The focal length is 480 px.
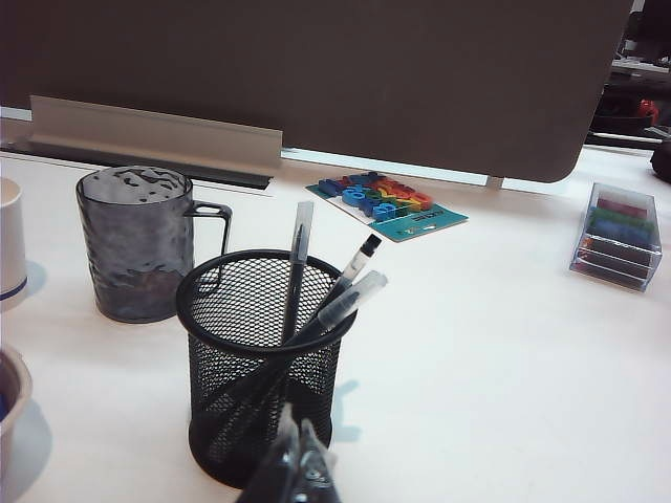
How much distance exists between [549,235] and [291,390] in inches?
18.42

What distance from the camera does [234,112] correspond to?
703 mm

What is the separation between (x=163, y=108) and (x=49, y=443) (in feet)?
1.832

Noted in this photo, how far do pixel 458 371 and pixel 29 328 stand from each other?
1.016 ft

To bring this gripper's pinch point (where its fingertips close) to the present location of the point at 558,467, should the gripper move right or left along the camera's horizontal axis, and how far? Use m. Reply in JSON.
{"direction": "right", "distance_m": 0.138}

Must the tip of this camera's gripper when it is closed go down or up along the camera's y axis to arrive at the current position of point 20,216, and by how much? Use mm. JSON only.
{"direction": "up", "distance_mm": 61}

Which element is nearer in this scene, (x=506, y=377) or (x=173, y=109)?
(x=506, y=377)

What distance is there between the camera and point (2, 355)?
0.825 feet

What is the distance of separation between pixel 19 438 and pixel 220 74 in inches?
21.44

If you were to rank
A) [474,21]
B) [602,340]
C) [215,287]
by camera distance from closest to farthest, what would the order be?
[215,287]
[602,340]
[474,21]

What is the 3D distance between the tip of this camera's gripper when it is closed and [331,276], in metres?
0.174

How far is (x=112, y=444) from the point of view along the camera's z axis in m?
0.266

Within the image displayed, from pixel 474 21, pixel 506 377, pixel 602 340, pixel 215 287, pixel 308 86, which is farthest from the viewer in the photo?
pixel 308 86

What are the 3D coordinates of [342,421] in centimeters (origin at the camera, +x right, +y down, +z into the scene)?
(0.0, 10.7, 29.8)

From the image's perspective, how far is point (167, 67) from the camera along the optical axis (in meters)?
0.680

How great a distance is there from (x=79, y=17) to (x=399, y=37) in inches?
17.35

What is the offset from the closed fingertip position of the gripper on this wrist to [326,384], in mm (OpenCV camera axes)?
(1, 33, 153)

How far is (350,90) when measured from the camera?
670mm

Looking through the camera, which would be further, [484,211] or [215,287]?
[484,211]

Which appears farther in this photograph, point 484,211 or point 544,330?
point 484,211

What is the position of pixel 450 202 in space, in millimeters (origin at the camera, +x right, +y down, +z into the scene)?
(148, -65, 650)

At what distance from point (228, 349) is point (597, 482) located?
23.1 centimetres

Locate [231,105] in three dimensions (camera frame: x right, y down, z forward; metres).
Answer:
(-0.161, -0.211, 0.698)

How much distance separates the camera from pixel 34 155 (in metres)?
0.633

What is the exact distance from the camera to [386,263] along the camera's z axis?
0.481 metres

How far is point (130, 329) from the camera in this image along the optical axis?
1.153 feet

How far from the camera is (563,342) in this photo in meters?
0.398
